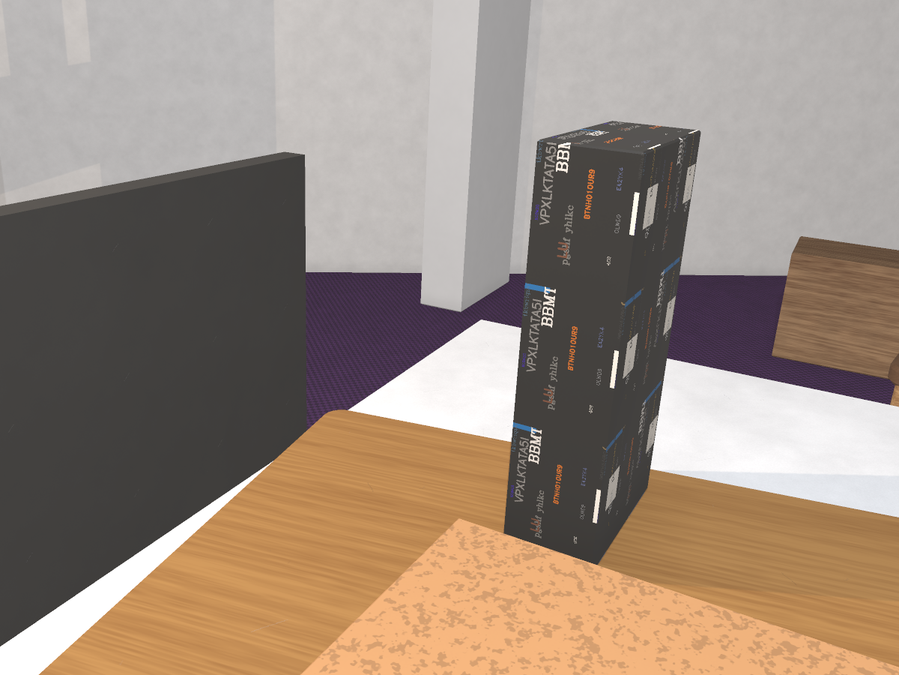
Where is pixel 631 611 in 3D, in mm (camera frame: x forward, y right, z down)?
(262, 55, 82)

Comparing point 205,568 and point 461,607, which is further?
point 205,568

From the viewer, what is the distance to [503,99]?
9.424 feet

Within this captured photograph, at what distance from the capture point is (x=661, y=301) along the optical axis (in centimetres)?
37.2

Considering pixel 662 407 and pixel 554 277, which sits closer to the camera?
pixel 554 277

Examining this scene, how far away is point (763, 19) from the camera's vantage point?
10.413 feet

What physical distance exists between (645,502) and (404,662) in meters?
0.213

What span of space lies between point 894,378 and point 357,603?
1255 mm

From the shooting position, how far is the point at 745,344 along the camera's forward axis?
2.764 metres

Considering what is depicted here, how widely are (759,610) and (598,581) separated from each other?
0.110 metres

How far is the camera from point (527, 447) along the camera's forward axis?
357 millimetres

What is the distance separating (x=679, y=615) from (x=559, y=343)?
11.4cm

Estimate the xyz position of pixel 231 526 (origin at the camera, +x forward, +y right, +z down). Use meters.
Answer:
(0.383, -0.096, 0.083)

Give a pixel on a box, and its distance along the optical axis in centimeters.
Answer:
(595,329), 32.8 centimeters

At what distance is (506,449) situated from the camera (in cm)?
46.4

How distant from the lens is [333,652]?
23.9 centimetres

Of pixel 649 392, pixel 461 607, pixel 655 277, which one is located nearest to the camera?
pixel 461 607

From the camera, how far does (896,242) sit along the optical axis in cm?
358.0
